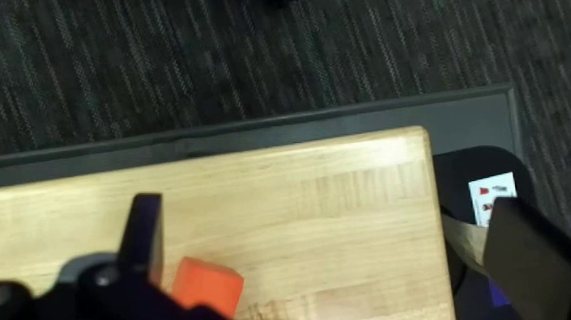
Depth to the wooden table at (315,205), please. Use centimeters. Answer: 42.9 cm
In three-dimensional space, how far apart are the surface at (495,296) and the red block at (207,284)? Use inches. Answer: 29.8 in
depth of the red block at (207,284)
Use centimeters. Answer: 36.4 cm
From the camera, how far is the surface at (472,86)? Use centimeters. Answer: 160.1 cm
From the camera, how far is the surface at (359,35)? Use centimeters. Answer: 151.6 cm
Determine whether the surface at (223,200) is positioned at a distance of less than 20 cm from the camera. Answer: no
